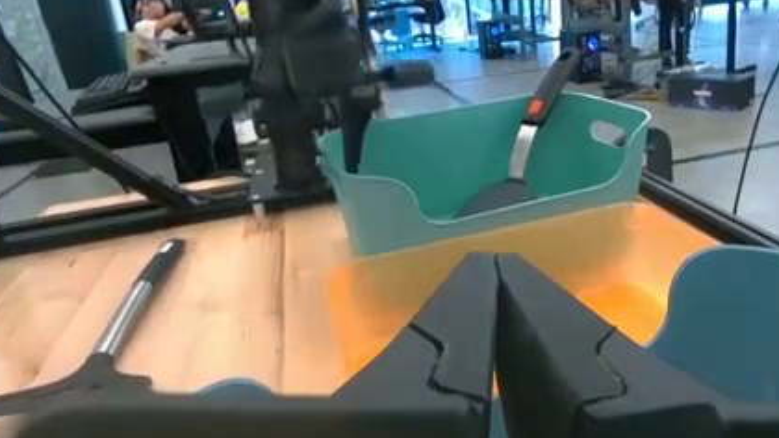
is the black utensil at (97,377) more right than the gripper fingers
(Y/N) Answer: N
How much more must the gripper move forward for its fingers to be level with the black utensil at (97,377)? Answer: Around 0.253 m forward.
